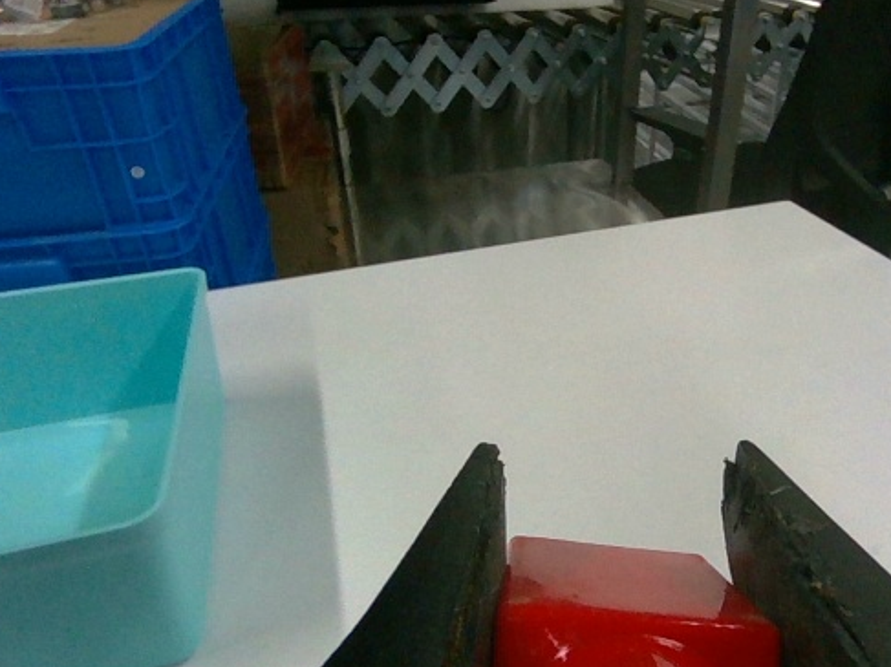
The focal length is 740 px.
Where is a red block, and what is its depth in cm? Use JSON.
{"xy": [630, 649], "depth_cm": 7.3}
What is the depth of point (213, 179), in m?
0.795
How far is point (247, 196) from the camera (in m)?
0.955
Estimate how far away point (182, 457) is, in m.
0.356
